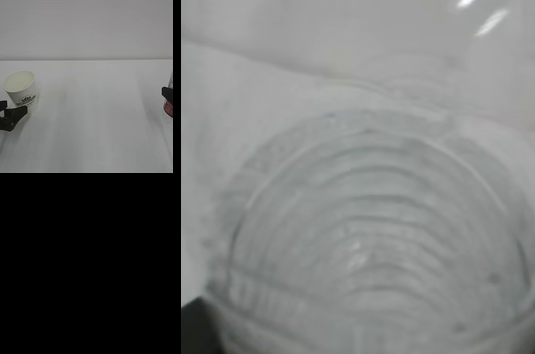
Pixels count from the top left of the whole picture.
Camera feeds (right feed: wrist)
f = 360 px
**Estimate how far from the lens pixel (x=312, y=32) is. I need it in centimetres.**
Approximately 45.4 cm.

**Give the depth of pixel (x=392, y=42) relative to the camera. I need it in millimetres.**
Maybe 418 mm.

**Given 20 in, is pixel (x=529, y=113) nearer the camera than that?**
yes

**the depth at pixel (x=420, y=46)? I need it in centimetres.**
40.7 cm, roughly.

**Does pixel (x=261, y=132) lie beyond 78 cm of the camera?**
no

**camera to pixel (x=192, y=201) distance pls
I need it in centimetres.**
32.8 cm or so.

